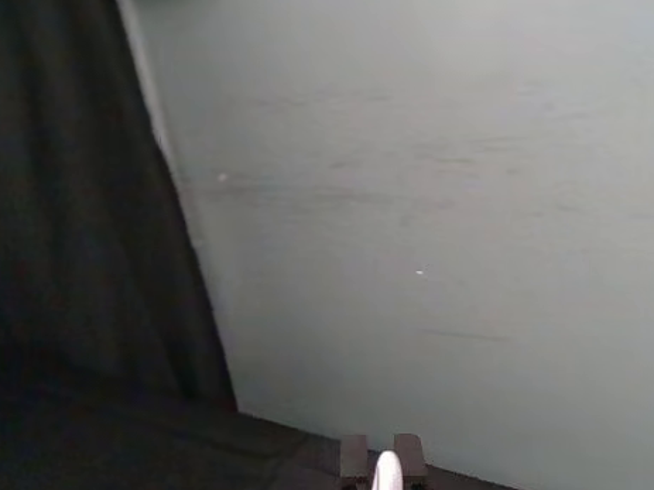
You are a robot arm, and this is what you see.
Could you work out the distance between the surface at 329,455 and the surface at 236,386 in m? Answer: 0.620 meters
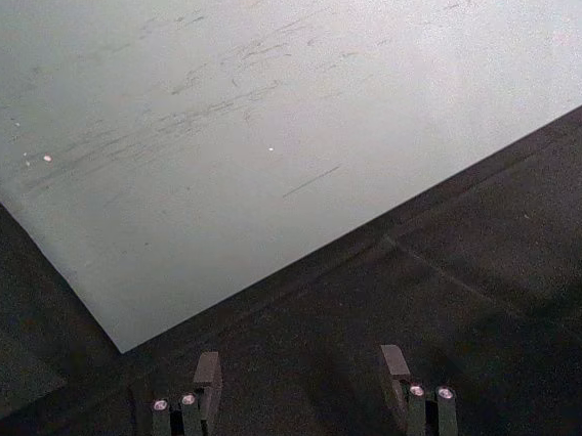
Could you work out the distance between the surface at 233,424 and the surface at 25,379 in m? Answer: 0.451 meters
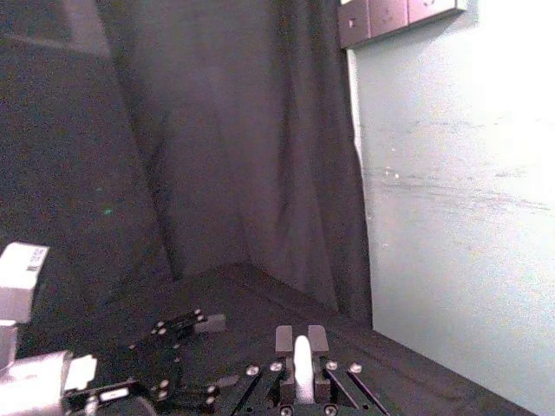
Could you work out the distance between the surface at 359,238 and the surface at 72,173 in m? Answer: 0.655 meters
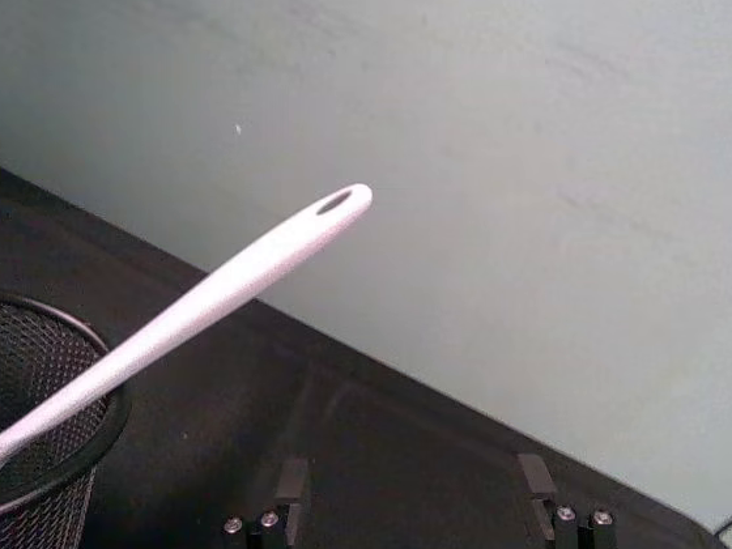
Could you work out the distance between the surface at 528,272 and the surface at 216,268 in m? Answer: 0.454 meters
